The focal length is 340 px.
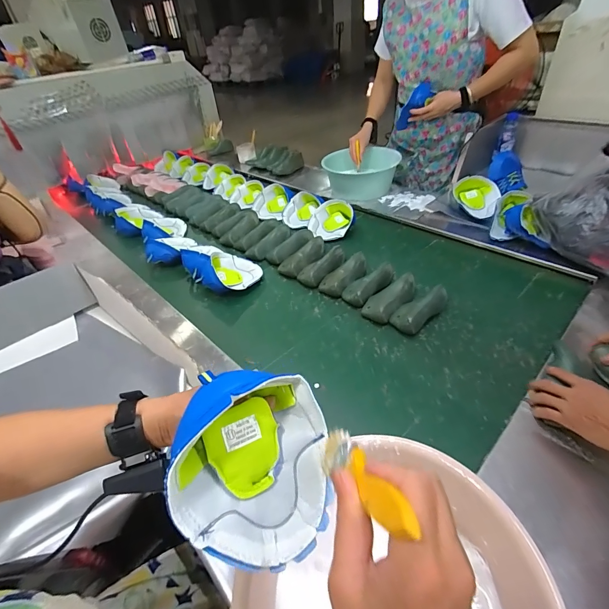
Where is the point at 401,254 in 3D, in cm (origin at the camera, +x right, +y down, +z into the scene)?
(31.9, -16.6, 111.1)

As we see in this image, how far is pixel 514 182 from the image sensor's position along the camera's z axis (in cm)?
115.6

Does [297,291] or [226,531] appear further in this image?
[297,291]

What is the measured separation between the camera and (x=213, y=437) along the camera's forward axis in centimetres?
30.9

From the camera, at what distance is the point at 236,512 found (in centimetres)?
31.2

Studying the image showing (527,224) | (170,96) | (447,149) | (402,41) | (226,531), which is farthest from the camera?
(170,96)

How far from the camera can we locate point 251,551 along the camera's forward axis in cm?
29.5

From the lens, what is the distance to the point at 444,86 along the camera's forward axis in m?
1.227

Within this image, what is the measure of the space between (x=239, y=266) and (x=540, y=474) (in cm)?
86.3

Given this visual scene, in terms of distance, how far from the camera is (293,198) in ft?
4.264

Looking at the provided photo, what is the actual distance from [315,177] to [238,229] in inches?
23.81

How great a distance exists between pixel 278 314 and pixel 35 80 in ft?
5.566

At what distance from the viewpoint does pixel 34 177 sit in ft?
5.562

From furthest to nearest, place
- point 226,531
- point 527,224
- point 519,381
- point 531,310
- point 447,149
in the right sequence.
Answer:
1. point 447,149
2. point 527,224
3. point 531,310
4. point 519,381
5. point 226,531

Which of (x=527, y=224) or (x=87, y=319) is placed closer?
(x=87, y=319)

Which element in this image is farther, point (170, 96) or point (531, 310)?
point (170, 96)

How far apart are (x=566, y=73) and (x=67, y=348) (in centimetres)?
188.6

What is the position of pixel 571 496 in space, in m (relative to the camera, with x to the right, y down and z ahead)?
(0.383, 0.274, 0.482)

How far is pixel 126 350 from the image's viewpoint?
798mm

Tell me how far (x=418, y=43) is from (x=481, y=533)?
143.0cm

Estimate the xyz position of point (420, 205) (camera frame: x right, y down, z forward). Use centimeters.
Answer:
(44.0, -37.7, 128.1)

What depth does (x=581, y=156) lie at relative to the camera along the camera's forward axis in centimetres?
126.4

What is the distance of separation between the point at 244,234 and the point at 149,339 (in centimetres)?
54.7
